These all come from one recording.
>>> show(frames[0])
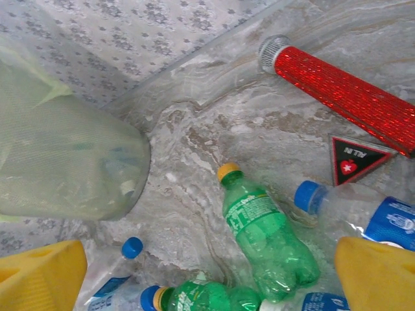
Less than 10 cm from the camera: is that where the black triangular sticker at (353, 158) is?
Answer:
no
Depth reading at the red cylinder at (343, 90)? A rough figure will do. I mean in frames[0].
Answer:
About 26 cm.
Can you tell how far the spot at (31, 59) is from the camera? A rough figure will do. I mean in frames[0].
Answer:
I'd estimate 37 cm.
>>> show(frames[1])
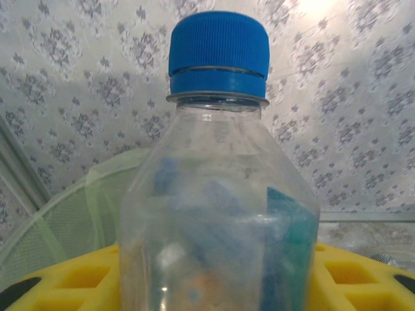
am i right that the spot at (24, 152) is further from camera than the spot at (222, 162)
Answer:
yes
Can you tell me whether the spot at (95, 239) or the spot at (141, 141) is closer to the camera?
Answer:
The spot at (95, 239) is the nearer one.
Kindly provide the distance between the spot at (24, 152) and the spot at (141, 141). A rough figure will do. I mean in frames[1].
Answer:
Roughly 21 cm in a straight line.
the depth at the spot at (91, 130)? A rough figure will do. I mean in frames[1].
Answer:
The spot at (91, 130) sits about 43 cm away.
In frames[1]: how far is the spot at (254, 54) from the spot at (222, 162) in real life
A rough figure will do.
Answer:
I'd say 3 cm.
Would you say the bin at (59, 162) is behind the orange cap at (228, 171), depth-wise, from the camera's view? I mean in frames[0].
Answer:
yes
